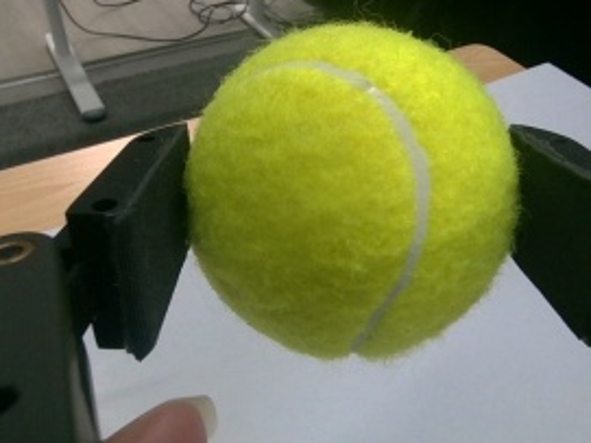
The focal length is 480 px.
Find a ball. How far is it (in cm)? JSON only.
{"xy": [354, 188], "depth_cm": 8.1}
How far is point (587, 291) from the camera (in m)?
0.083
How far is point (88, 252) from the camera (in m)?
0.077
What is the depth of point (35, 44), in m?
1.740
